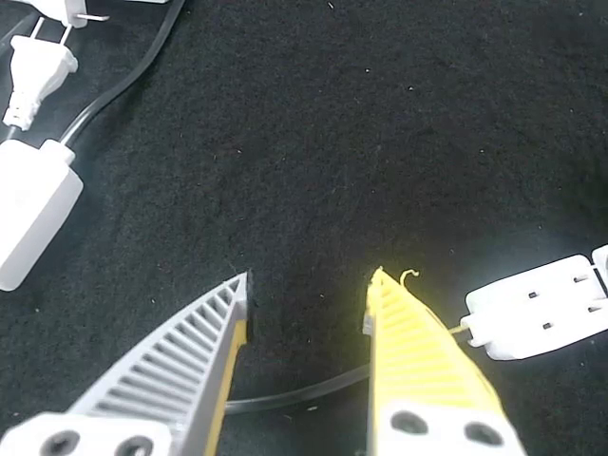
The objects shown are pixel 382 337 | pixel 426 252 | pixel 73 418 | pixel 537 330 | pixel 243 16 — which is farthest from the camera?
pixel 243 16

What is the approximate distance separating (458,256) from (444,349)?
96 millimetres

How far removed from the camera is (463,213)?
190 mm

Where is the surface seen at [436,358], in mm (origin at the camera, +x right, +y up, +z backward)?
(30, -29, -92)

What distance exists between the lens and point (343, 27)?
225mm

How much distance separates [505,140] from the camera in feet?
0.680

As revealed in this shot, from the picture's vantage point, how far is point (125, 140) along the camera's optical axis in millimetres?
185

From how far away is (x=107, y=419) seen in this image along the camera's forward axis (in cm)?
7.0

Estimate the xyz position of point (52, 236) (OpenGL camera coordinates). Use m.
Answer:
(-0.090, -0.005, -0.164)

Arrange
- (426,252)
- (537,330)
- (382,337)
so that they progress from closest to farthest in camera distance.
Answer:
(382,337), (537,330), (426,252)

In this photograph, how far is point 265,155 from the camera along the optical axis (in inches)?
7.49

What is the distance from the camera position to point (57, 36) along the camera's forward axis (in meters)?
0.200

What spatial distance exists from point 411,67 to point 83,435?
0.209m

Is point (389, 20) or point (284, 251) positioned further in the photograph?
point (389, 20)

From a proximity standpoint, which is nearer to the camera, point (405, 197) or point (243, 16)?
point (405, 197)

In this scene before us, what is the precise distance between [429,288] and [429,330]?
0.078 meters

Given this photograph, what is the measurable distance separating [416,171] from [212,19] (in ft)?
0.413

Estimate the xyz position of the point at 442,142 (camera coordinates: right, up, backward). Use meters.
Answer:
(0.070, 0.037, -0.203)

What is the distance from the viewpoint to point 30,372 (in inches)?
5.82

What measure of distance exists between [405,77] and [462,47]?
40 millimetres

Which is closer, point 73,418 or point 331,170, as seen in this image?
point 73,418

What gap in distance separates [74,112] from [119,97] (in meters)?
0.020

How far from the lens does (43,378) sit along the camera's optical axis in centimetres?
14.8
